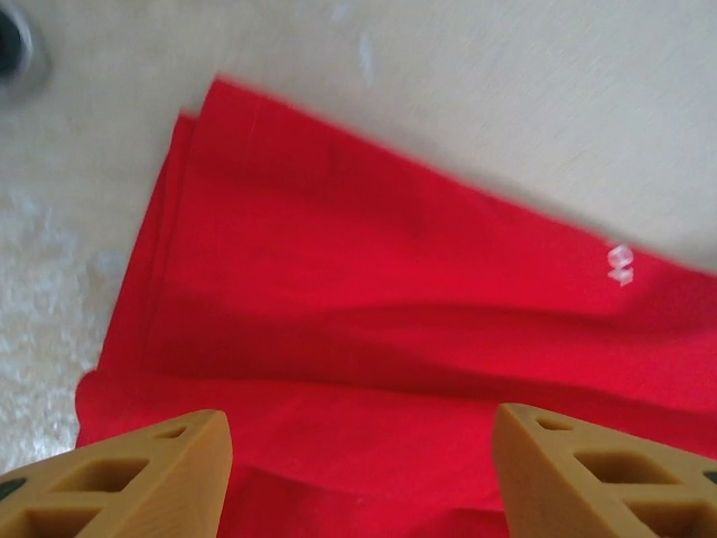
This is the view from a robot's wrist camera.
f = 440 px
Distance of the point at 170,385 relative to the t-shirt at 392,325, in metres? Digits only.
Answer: 0.076
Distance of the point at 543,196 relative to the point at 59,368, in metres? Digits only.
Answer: 0.174
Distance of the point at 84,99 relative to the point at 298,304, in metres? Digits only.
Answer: 0.088
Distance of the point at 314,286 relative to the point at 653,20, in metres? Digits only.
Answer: 0.165
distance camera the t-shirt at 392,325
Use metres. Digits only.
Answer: 0.157
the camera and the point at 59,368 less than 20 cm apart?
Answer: Yes
